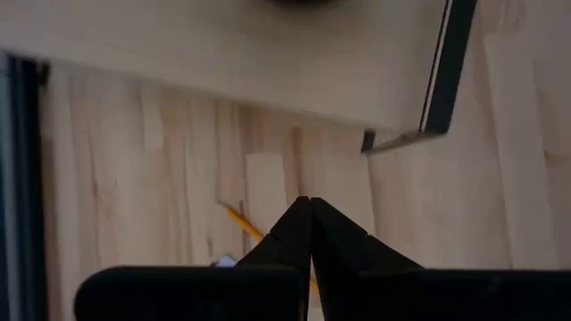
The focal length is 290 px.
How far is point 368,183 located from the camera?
1.022ft

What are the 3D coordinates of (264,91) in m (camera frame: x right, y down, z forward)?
(-0.014, -0.045, 0.180)

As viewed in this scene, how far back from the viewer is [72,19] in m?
0.182

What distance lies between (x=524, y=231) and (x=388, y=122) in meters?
0.246

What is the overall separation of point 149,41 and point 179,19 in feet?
0.079

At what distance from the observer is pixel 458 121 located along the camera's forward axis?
308 mm

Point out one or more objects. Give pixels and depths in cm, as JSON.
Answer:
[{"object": "short orange pencil", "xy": [238, 219], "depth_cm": 31.8}]

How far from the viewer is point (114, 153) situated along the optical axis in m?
0.334

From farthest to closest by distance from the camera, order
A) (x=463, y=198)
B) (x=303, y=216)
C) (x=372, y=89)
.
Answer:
1. (x=463, y=198)
2. (x=372, y=89)
3. (x=303, y=216)

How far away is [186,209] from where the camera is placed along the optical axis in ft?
1.068

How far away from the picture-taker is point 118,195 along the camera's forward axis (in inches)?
13.07

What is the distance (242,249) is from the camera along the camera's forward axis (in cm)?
31.9

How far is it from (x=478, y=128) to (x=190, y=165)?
12.50 inches

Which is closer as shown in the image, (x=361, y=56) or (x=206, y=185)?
(x=361, y=56)

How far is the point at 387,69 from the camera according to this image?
0.175 meters

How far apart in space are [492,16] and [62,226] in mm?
541

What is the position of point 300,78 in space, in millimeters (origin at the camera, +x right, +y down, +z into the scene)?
(8, -52, 179)

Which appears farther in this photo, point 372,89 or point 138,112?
point 138,112
